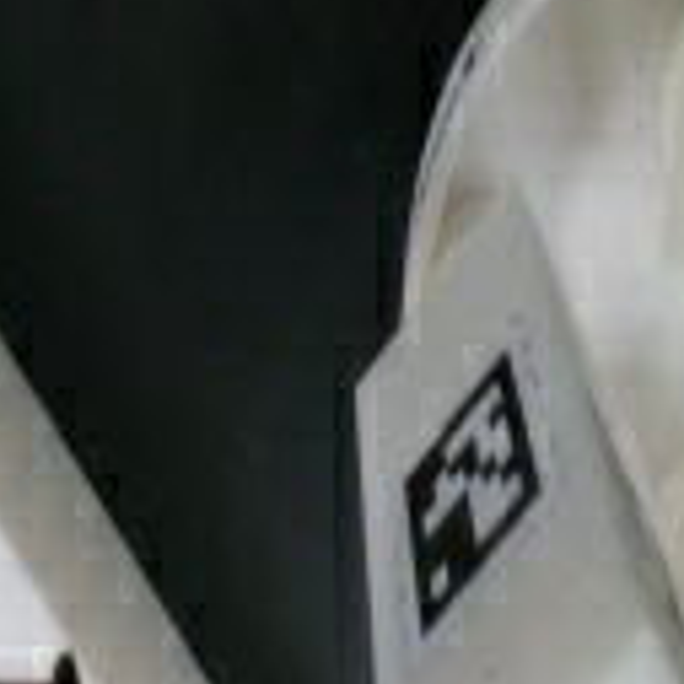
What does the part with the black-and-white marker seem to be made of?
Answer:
It seems to be made of pale, rigid plastic.
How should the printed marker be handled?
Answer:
Keep it clean and uncovered.
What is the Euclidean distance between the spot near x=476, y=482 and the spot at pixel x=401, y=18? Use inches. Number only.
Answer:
3.1
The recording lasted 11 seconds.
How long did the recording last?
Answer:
11 seconds
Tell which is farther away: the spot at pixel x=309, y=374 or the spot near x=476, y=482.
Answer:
spot at pixel x=309, y=374
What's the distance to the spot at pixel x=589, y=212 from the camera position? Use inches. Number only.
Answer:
6.8
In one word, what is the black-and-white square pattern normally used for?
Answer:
Tracking
